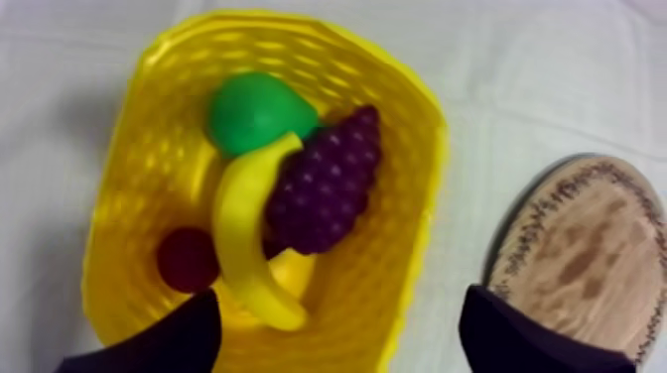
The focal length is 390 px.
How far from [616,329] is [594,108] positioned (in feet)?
0.82

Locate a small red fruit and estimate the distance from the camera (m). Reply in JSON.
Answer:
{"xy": [186, 260], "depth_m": 0.252}

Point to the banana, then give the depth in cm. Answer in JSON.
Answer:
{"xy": [244, 238], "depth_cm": 24.3}

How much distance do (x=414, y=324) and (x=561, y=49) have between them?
32.5cm

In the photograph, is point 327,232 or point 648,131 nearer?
point 327,232

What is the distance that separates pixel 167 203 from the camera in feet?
0.86

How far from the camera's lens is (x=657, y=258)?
13.10 inches

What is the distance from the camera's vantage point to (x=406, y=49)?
0.32m

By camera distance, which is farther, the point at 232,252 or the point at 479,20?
the point at 479,20

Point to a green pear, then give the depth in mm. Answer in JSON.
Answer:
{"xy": [254, 108], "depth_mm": 235}

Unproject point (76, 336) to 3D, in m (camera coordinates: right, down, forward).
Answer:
(-0.249, 0.143, 0.291)

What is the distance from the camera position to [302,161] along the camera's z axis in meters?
0.24

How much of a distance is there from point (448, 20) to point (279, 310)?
0.30 metres

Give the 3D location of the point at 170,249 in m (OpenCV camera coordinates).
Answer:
(-0.115, 0.042, 0.252)

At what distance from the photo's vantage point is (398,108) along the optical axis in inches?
9.44

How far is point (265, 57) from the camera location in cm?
24.8

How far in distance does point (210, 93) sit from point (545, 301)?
1.140 ft

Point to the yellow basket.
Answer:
[417,198]

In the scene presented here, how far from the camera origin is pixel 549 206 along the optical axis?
0.32m

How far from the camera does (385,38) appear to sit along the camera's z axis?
323 millimetres
